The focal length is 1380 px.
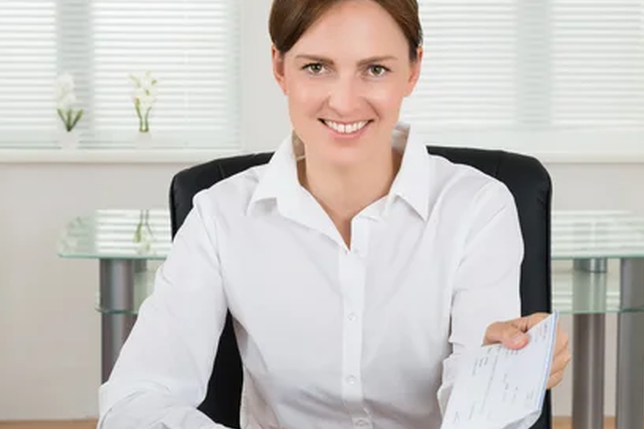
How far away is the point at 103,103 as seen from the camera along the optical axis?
4.66 meters

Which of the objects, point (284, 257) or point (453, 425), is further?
point (284, 257)

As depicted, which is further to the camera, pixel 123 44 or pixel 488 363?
pixel 123 44

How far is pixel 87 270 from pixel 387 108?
2892 mm

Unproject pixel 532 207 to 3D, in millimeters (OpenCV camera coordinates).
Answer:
(319, -11, 2076)

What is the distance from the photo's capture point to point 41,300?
4621 mm

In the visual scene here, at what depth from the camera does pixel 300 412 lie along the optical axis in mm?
2013

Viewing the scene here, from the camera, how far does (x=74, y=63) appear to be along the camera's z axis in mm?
4630

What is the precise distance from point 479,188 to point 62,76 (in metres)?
2.77

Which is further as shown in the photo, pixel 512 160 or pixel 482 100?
pixel 482 100

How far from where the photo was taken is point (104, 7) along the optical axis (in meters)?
4.61

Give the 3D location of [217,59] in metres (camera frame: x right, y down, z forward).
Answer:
(-0.35, -0.52, 4.66)

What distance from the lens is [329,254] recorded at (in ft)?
6.47

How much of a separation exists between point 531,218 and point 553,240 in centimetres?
101

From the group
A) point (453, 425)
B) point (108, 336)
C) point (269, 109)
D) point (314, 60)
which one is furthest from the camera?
point (269, 109)

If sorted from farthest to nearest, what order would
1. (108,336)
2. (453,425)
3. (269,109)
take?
(269,109) → (108,336) → (453,425)

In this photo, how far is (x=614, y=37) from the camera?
462 centimetres

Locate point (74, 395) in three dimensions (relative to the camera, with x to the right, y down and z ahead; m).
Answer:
(-0.83, 0.61, 4.66)

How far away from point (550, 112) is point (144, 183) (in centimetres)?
139

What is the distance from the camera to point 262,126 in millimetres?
4473

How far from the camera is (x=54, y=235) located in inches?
181

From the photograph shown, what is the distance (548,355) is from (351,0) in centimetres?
65

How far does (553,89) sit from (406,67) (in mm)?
2802
